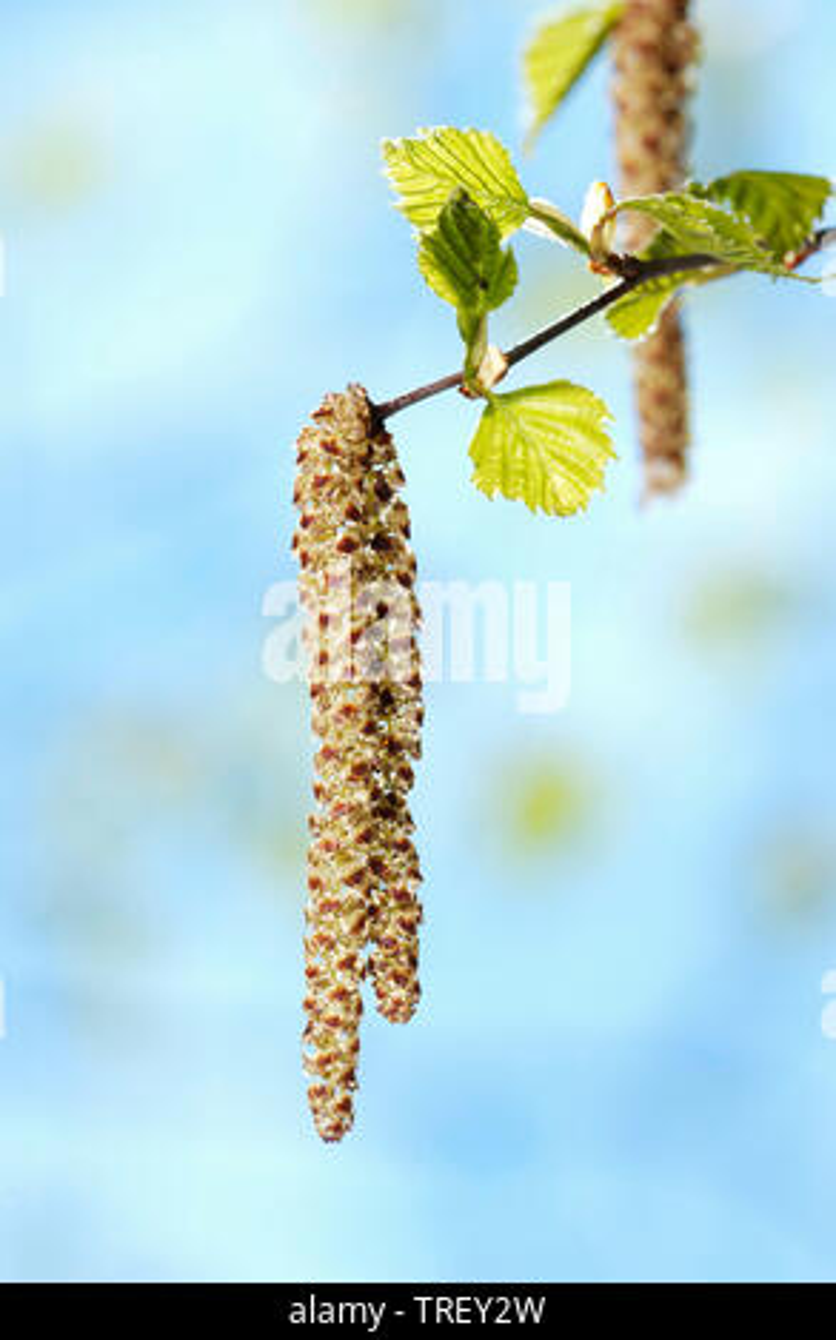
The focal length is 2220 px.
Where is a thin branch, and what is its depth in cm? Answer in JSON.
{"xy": [592, 309], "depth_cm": 18.5}
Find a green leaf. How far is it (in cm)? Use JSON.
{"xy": [706, 229], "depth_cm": 18.8}
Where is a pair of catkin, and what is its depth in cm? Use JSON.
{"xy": [358, 739], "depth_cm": 18.3}
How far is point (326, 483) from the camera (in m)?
0.185
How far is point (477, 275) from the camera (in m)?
0.188
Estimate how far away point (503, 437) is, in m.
0.203
